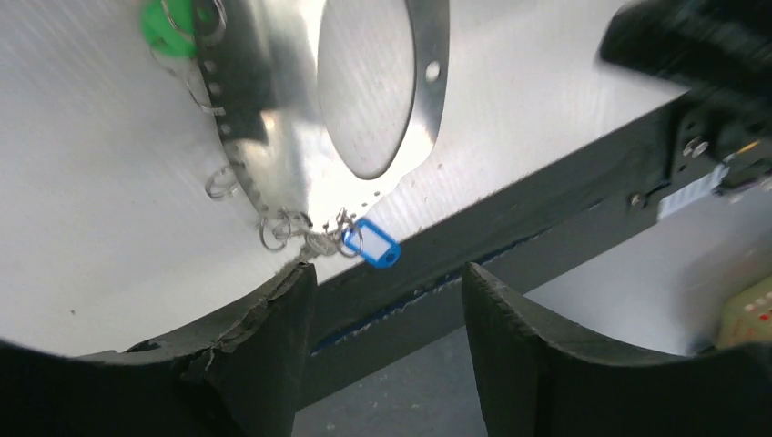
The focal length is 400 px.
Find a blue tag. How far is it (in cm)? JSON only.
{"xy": [379, 249], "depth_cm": 25.8}
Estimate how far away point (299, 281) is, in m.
0.124
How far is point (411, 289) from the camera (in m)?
0.297
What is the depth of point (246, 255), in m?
0.229
